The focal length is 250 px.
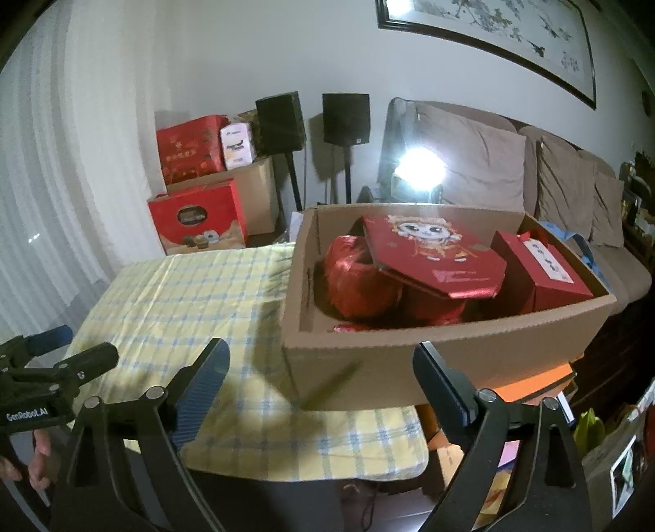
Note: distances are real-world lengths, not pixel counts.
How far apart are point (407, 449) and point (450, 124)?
1047 mm

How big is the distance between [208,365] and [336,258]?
0.220m

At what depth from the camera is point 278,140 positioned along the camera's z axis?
0.811 m

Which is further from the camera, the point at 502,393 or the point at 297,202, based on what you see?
the point at 297,202

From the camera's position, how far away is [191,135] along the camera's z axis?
672 mm

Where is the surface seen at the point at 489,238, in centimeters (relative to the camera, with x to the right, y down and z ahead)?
(28.5, -5.7, 35.5)

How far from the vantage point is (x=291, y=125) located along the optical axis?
0.771 m

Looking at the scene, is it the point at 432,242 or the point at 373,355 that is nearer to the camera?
the point at 373,355

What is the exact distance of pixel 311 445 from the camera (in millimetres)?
202

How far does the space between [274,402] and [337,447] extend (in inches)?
3.30

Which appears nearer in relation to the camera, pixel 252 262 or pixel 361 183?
pixel 252 262

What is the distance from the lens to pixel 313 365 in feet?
0.554

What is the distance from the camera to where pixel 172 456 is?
0.041 meters

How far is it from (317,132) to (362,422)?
115.1 centimetres

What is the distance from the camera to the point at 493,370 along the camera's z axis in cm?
17.9

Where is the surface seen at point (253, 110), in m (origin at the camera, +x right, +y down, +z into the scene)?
(-0.278, -0.669, 0.867)

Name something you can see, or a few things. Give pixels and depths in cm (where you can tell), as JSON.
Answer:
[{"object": "counter", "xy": [184, 295], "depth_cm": 39.8}, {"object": "beige sofa", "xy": [565, 191]}, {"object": "open cardboard box", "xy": [409, 364]}, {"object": "white label", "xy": [547, 267]}]

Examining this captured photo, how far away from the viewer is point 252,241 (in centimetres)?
89.1
